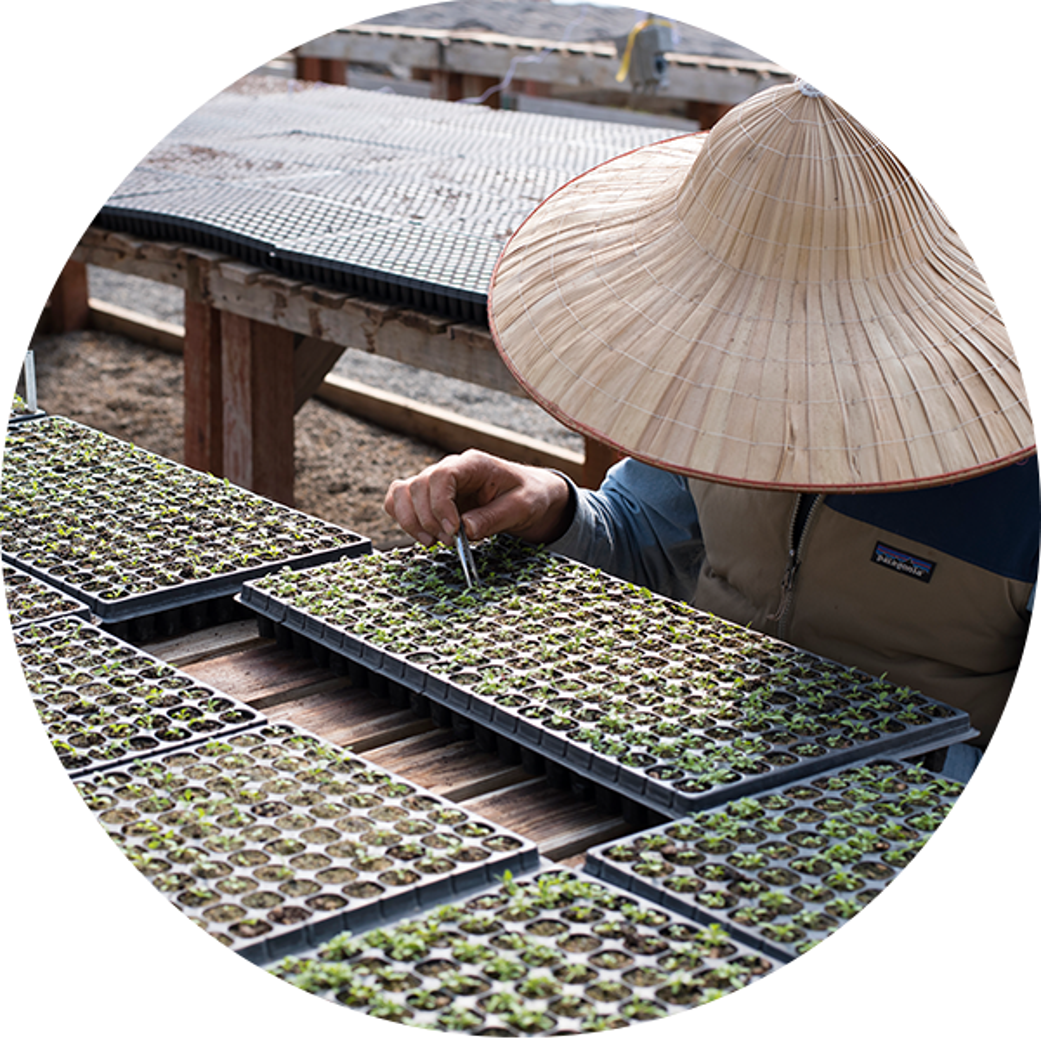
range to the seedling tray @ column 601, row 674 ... 141.3cm
